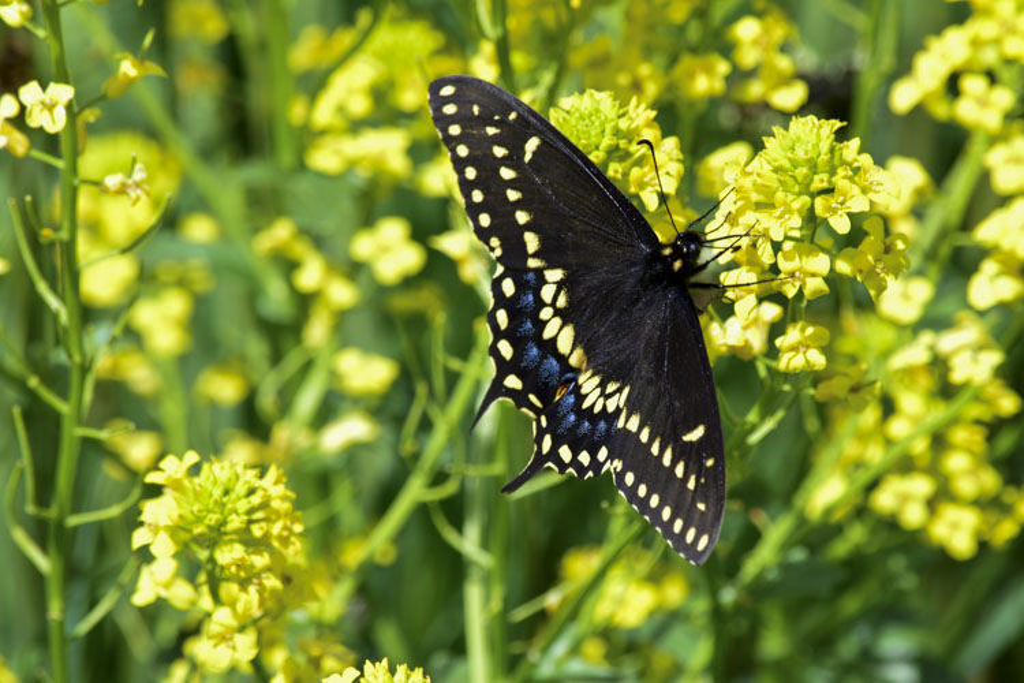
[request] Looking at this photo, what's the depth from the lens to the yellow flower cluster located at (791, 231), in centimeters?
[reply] 28.1 centimeters.
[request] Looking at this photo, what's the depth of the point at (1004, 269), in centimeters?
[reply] 32.7 centimeters.
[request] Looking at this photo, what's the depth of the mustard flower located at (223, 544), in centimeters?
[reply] 28.4 centimeters.
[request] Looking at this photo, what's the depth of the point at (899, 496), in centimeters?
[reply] 35.8 centimeters.
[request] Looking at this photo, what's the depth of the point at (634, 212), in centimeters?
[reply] 29.6 centimeters.
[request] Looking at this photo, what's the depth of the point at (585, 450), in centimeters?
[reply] 29.3 centimeters.
